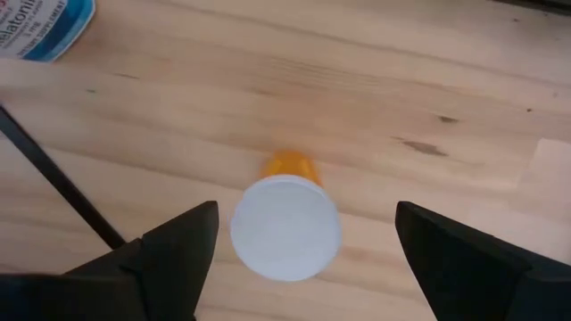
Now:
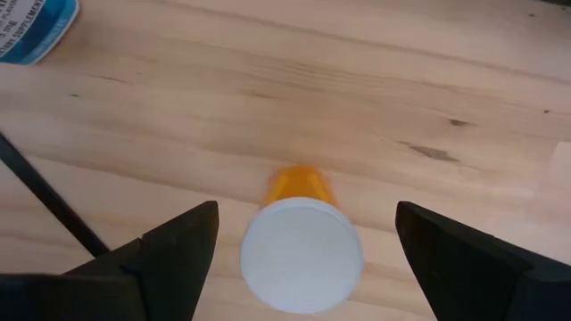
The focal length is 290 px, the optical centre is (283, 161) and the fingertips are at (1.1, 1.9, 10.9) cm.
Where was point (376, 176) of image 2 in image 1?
[367, 168]
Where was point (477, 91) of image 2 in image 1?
[466, 90]
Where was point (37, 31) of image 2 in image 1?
[57, 31]
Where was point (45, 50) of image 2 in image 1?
[63, 49]
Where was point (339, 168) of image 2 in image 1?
[333, 160]
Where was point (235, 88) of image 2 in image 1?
[239, 85]
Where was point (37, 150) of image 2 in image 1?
[53, 141]
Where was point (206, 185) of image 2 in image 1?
[207, 175]
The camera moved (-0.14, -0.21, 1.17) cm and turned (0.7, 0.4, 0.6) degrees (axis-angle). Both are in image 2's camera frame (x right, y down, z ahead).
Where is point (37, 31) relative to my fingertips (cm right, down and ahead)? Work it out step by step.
In image 1: (57, 31)
Lens distortion: small
Without the rotation = (57, 31) rotated by (-0.7, -0.4, -0.6) degrees = (54, 37)
Parallax in x = 54 - 37 = 17 px
Pixels from centre = 54 - 283 = -229 px
Depth = (focal length · move right - pixels from centre · move ahead) / parallax = (290 · (-0.14) - (-229) · 1.17) / 17 = (-40.6 - (-267.93)) / 17 = 227.33 / 17 = 13.4 cm
Right of the camera ≈ -11.5 cm
Down from the camera ≈ -6.1 cm
From the fingertips = (right, down, depth) - fingertips = (-11.5, -6.1, 13.4) - (1.1, 1.9, 10.9) = (-12.6, -8.0, 2.5) cm
Between the fingers? no
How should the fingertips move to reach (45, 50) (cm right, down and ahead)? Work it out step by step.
In image 1: (63, 49)
Lens distortion: small
Without the rotation = (63, 49) rotated by (-0.7, -0.4, -0.6) degrees = (60, 55)
Parallax in x = 60 - 45 = 15 px
Pixels from centre = 60 - 283 = -223 px
Depth = (focal length · move right - pixels from centre · move ahead) / parallax = (290 · (-0.14) - (-223) · 1.17) / 15 = (-40.6 - (-260.91)) / 15 = 220.31 / 15 = 14.7 cm
Right of the camera ≈ -12.2 cm
Down from the camera ≈ -5.7 cm
From the fingertips = (right, down, depth) - fingertips = (-12.2, -5.7, 14.7) - (1.1, 1.9, 10.9) = (-13.3, -7.6, 3.8) cm
Between the fingers? no
